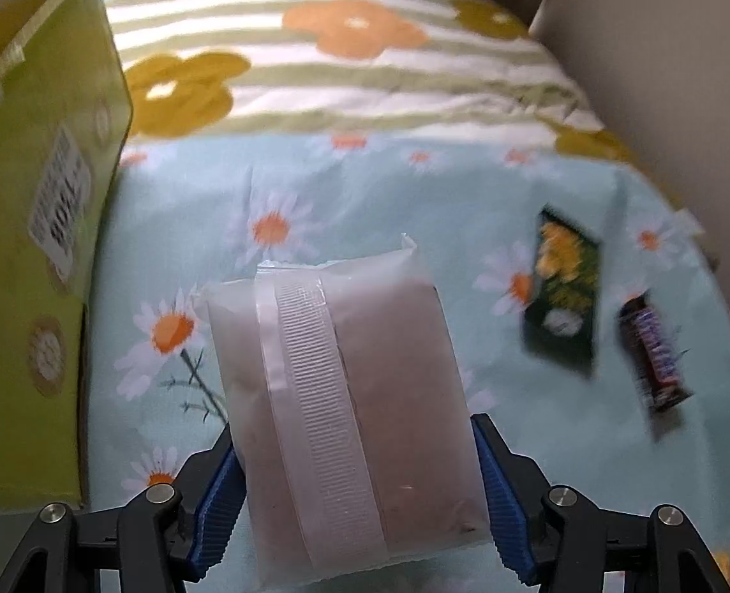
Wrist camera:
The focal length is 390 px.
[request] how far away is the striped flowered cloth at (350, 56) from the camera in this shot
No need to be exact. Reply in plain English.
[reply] The camera is separated from the striped flowered cloth at (350, 56) by 644 millimeters.
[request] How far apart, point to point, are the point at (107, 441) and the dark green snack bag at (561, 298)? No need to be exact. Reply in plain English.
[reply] The direct distance between the point at (107, 441) and the dark green snack bag at (561, 298) works out to 255 millimeters.
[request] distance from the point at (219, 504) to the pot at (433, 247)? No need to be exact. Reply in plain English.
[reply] I don't see the pot anywhere in the frame.
